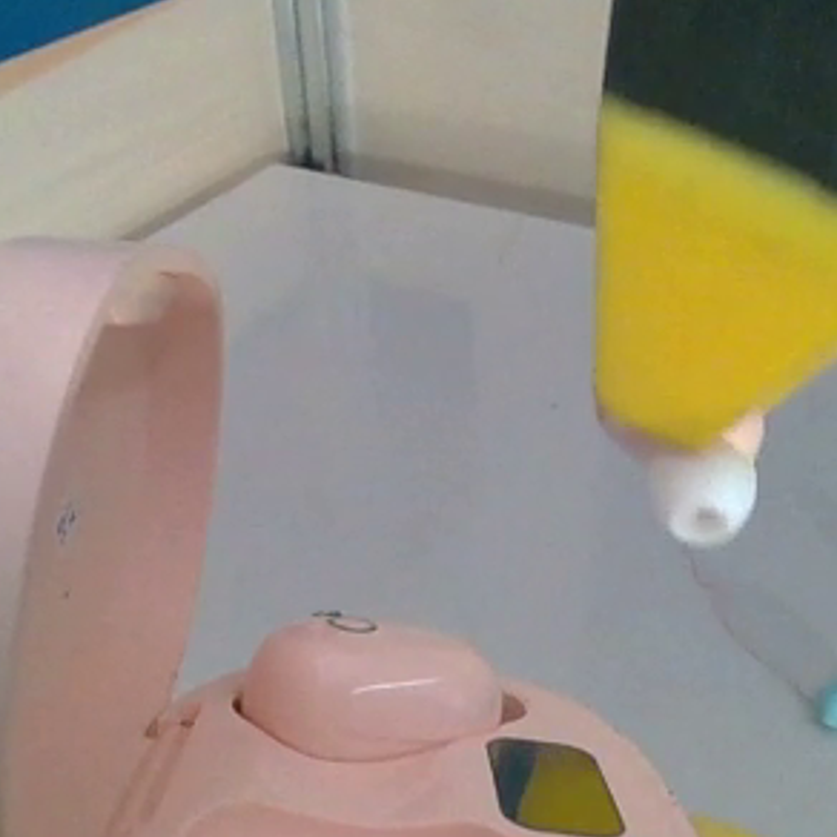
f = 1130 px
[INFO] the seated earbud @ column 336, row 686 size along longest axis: 2.0 cm
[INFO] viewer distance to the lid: 5.1 cm
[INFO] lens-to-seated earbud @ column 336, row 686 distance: 8.4 cm
